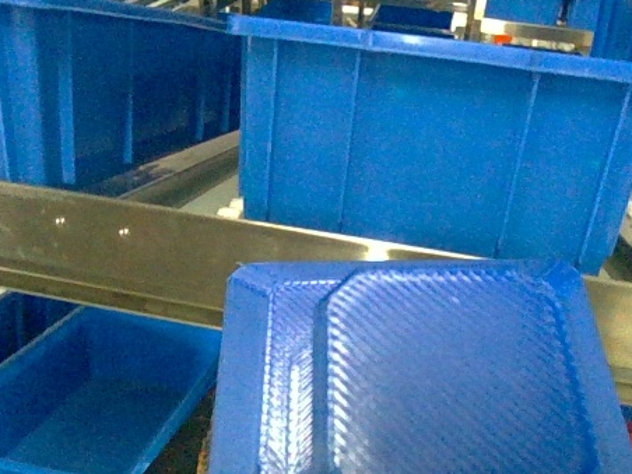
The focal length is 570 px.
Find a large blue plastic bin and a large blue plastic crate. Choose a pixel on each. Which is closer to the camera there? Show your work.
Large blue plastic bin: pixel (27, 84), depth: about 44.2 cm
Large blue plastic crate: pixel (436, 399), depth: about 6.3 cm
Compare the depths: 6.3 < 44.2
Closer: large blue plastic crate
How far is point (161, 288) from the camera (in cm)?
47.0
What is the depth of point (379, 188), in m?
0.47
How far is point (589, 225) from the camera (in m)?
0.45
